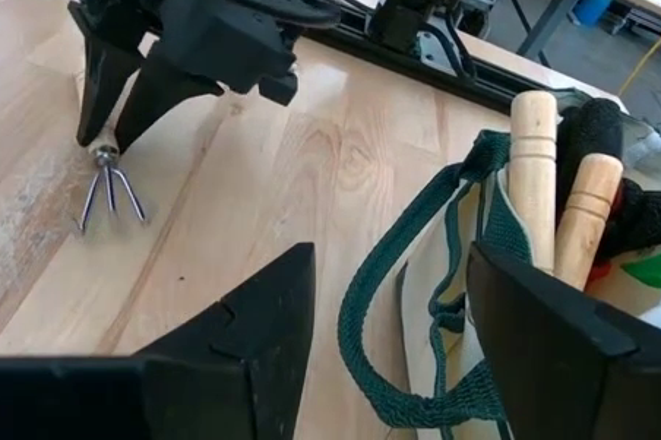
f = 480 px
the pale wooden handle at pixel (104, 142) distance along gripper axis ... 177 millimetres
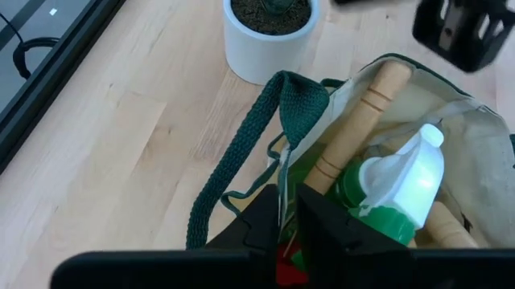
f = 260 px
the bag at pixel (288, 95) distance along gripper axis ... 21 millimetres
